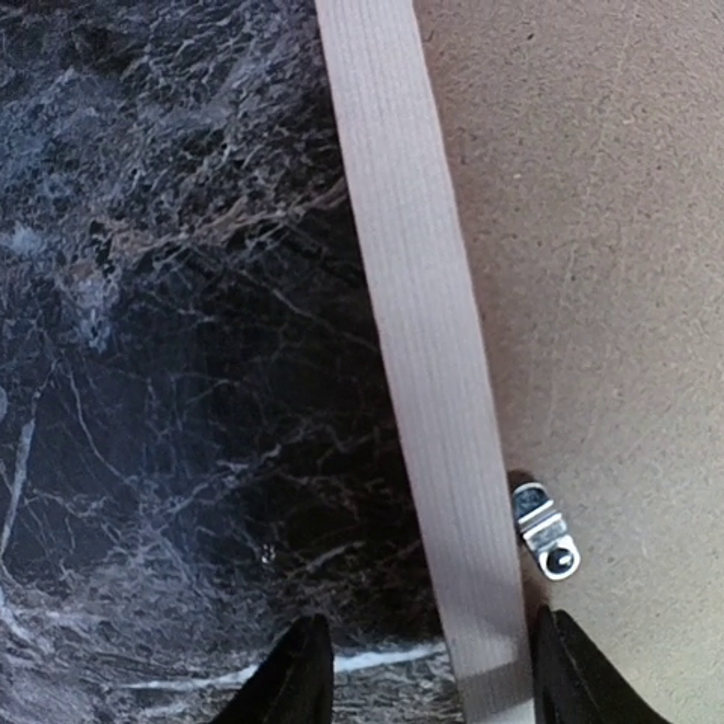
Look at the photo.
* **forward fingertip travel left to the small metal clip (cm):** 1.5
* **Wrist-cam up/down from the gripper axis toward the small metal clip:** up
* **lateral gap from the jaws to the small metal clip (cm; positive means right):** 2.2
